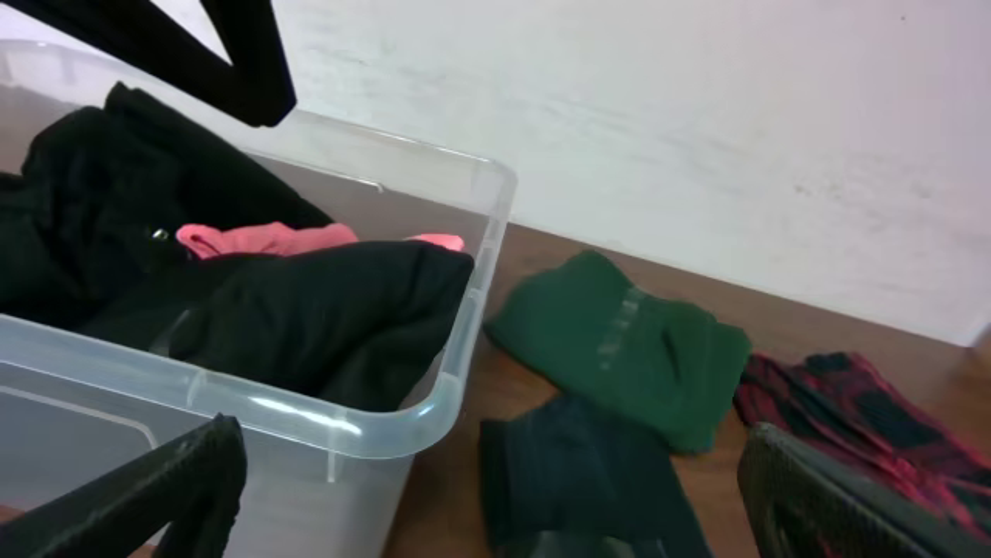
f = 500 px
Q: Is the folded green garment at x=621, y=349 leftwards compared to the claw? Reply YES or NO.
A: NO
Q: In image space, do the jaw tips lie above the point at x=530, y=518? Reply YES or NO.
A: YES.
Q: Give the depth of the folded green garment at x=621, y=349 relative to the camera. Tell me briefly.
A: The depth is 35.7 centimeters.
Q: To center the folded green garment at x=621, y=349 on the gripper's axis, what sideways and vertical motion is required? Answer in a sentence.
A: The gripper should go 9.1 centimeters to the right and 12.4 centimeters down.
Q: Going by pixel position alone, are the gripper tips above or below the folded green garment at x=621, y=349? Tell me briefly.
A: In the photo, the gripper tips are below the folded green garment at x=621, y=349.
